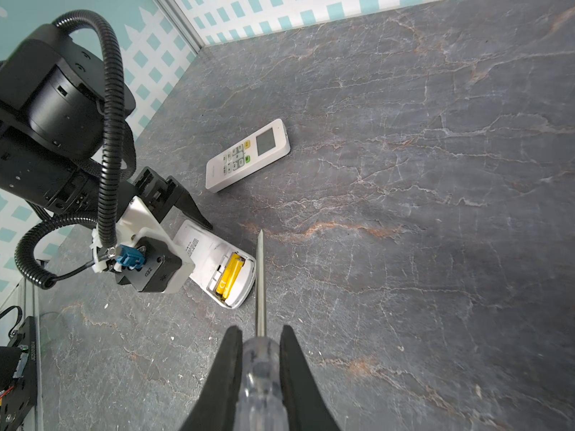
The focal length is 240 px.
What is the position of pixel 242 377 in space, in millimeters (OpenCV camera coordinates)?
(-13, 43, 69)

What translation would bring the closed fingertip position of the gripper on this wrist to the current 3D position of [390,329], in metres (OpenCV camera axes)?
(0.085, 0.030, 0.093)

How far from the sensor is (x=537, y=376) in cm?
15.2

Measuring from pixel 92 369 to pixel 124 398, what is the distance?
0.091 meters

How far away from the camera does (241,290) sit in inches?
9.42

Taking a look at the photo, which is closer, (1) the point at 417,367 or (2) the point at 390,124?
(1) the point at 417,367

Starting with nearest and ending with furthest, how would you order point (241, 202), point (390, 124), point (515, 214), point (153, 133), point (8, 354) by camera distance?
1. point (515, 214)
2. point (390, 124)
3. point (241, 202)
4. point (8, 354)
5. point (153, 133)

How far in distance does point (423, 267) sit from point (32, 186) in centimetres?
31.1

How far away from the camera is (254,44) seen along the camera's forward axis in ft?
1.612

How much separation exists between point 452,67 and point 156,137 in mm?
556

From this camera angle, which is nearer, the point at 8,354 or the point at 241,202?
the point at 241,202

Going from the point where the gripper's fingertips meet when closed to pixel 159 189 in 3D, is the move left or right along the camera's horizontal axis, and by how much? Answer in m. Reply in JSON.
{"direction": "left", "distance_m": 0.122}

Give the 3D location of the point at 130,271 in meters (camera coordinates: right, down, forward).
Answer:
(-0.130, 0.043, 0.188)

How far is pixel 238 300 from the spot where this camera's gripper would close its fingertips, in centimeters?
15.3

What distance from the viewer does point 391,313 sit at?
7.57 inches

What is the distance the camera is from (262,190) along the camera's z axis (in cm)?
30.5

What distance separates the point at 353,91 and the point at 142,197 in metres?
0.270

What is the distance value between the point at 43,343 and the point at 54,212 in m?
0.387

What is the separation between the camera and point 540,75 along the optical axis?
0.216m

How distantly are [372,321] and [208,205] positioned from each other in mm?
249

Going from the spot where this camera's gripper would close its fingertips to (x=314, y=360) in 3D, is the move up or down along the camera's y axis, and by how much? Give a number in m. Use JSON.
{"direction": "down", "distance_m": 0.061}

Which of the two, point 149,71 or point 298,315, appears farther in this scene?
point 149,71

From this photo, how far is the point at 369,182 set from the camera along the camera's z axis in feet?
0.799

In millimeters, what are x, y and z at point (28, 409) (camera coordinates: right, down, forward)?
(-394, 278, 336)

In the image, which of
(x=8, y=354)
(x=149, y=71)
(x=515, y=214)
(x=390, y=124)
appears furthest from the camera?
(x=149, y=71)

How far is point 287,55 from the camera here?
0.409m

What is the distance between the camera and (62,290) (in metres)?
0.446
